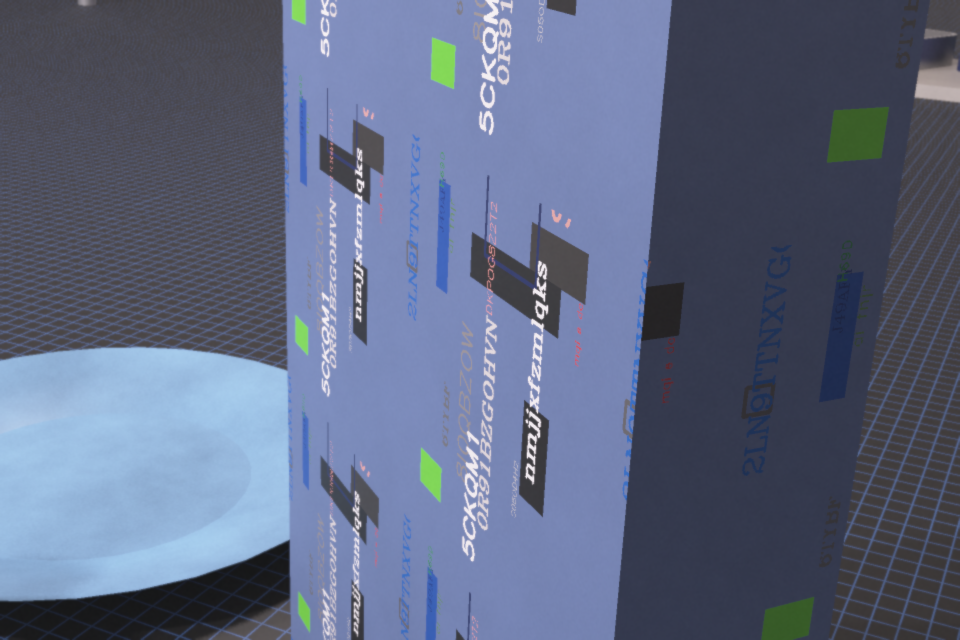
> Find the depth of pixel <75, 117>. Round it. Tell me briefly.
I'd estimate 127 cm.
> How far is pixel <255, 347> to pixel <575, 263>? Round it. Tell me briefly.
~51 cm
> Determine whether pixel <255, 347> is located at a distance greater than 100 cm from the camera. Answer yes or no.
no
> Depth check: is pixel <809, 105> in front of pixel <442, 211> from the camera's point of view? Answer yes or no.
yes
